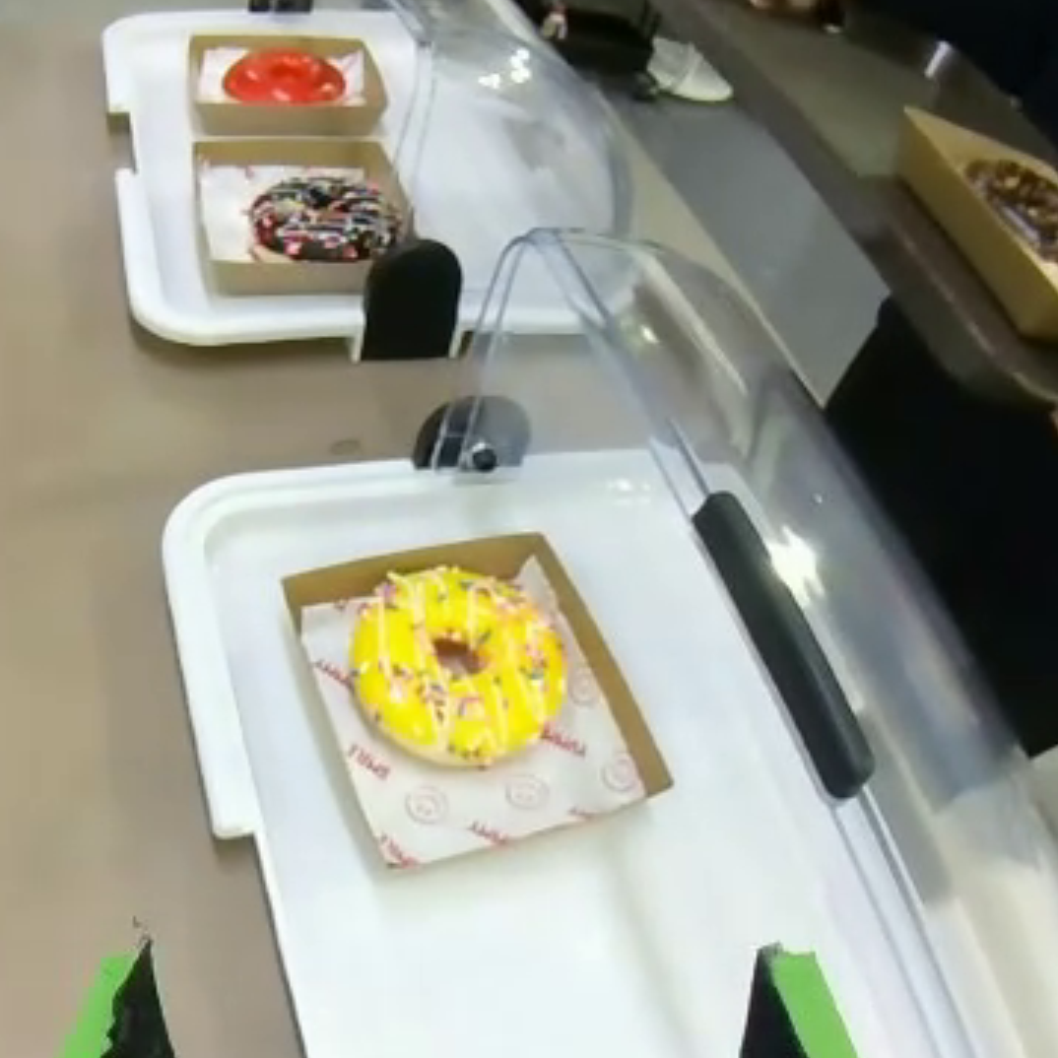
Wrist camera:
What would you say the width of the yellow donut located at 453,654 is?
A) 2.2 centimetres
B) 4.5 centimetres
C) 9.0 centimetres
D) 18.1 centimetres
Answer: C) 9.0 centimetres
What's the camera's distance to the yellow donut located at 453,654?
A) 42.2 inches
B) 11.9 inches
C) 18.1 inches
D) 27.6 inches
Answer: C) 18.1 inches
